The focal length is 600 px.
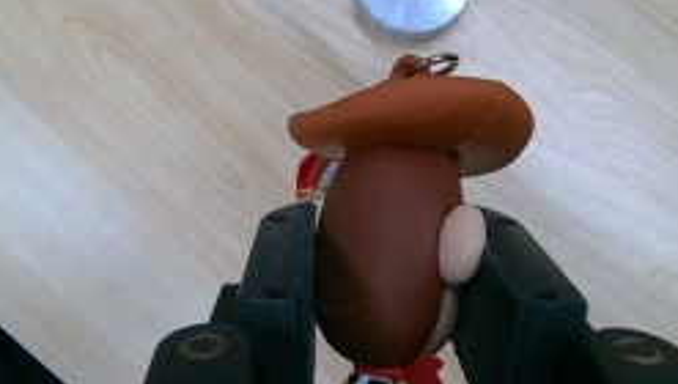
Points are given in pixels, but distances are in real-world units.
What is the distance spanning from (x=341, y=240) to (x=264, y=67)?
0.231 m

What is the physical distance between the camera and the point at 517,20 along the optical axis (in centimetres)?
31.3

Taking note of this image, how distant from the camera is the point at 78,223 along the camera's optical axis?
0.303m

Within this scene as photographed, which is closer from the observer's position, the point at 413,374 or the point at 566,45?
the point at 413,374

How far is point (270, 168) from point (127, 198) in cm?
7.4

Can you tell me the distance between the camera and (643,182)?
307mm

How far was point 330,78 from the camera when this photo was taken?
309 mm

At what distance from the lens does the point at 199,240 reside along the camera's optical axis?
0.302 m

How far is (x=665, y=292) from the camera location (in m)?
0.303

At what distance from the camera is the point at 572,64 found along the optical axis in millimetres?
311

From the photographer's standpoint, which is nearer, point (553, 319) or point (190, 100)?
point (553, 319)

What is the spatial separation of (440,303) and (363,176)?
0.074 ft

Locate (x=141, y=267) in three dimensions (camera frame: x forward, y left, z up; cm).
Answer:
(30.1, 10.0, -3.9)

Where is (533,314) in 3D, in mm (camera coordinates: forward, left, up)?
(73, -24, -15)

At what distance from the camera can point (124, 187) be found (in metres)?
0.304

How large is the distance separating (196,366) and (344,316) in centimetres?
2.9

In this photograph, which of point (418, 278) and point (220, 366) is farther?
point (418, 278)

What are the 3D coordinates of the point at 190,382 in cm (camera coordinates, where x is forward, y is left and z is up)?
(6.4, 1.6, -2.1)

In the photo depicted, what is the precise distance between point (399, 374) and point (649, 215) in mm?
264

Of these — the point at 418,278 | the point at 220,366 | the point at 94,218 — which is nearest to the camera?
the point at 220,366

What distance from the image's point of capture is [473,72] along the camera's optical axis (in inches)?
12.23

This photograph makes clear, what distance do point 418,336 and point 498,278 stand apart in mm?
15

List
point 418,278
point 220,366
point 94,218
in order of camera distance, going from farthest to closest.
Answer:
point 94,218 > point 418,278 > point 220,366
